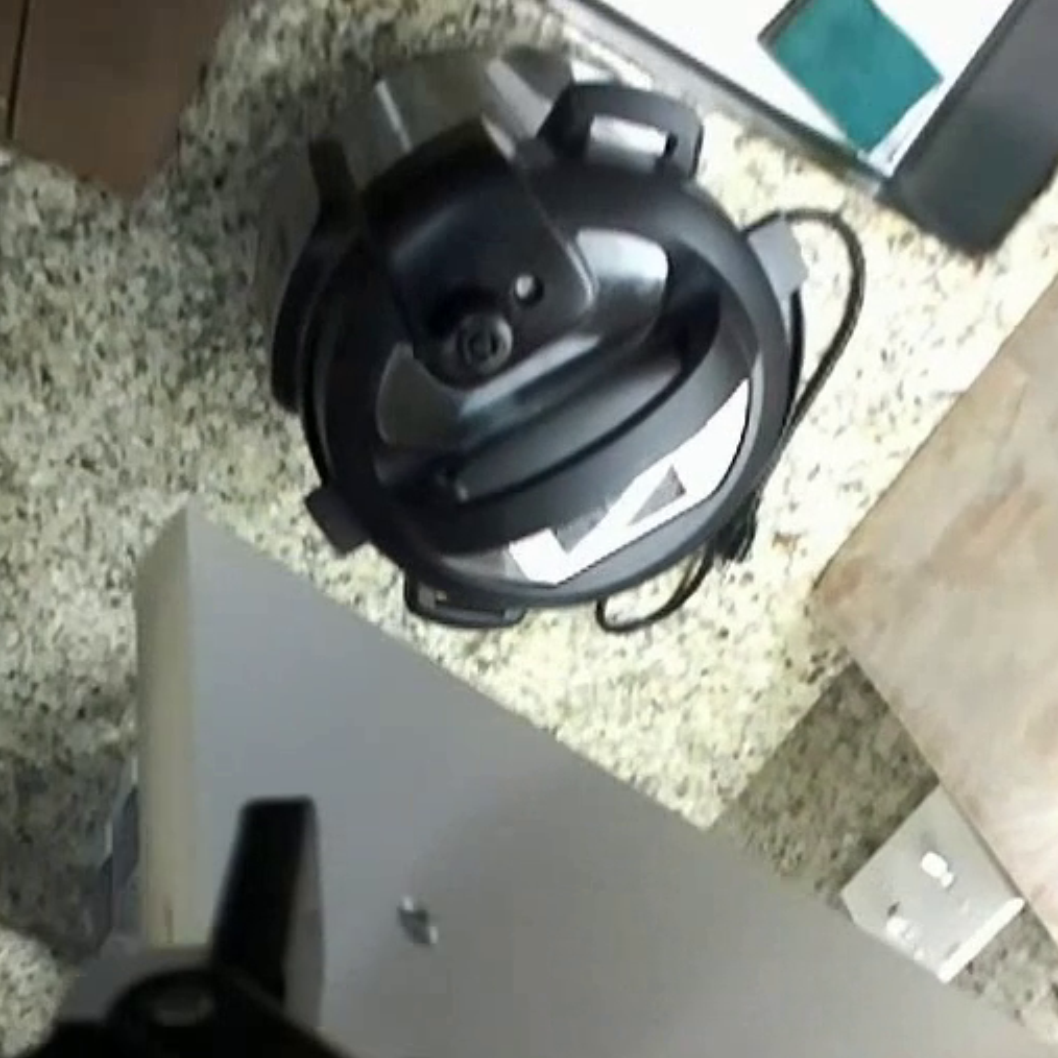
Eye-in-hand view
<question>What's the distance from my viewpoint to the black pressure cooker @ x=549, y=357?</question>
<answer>Maybe 67.9 centimeters.</answer>
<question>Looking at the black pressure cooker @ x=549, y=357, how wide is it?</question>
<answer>Probably around 24.9 centimeters.</answer>
